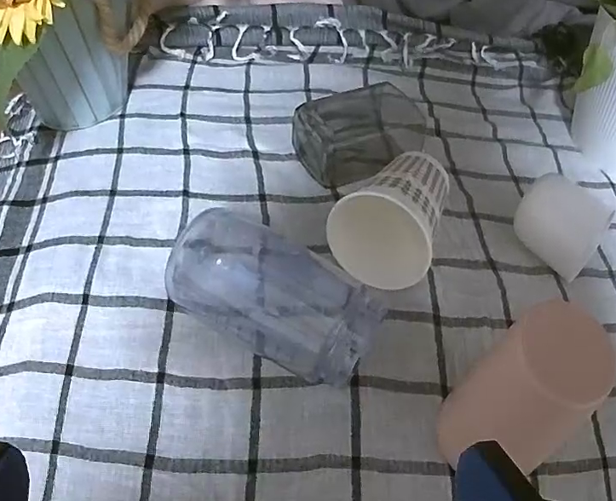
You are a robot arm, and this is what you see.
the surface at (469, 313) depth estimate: 359 mm
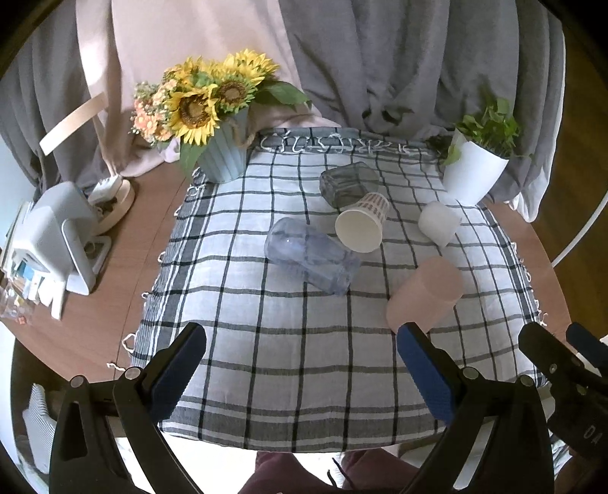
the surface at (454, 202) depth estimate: 439 mm
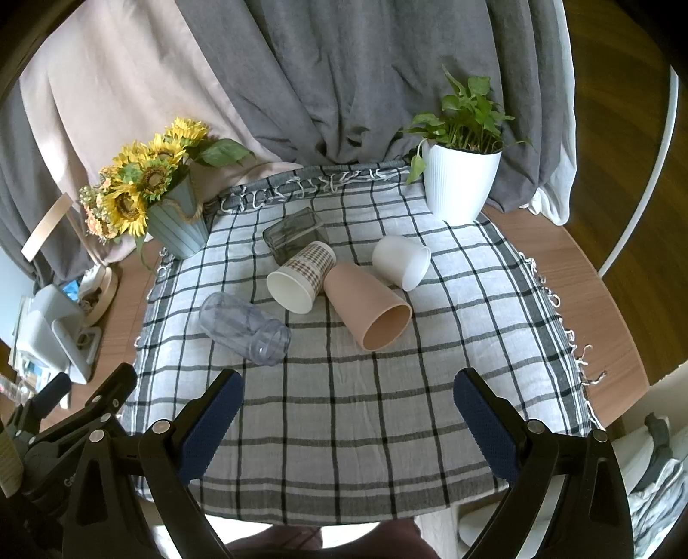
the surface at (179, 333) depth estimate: 378 mm
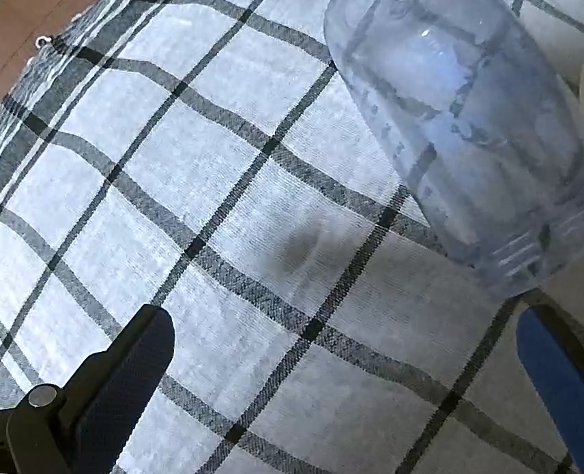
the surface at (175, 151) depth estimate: 189 mm
